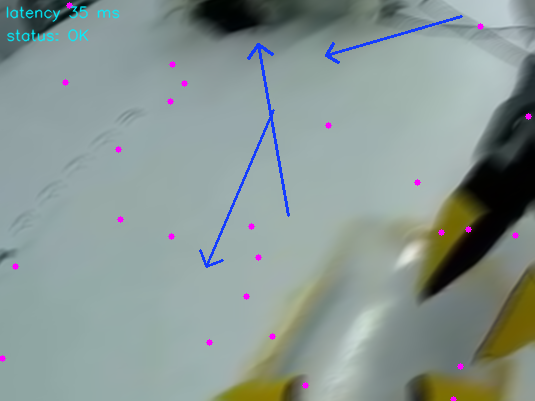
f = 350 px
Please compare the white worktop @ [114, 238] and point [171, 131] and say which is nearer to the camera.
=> The white worktop @ [114, 238]
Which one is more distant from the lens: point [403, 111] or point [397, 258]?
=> Point [403, 111]
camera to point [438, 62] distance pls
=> 444 millimetres
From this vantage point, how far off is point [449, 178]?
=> 296 millimetres
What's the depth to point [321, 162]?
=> 315 millimetres
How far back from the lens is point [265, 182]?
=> 304 millimetres
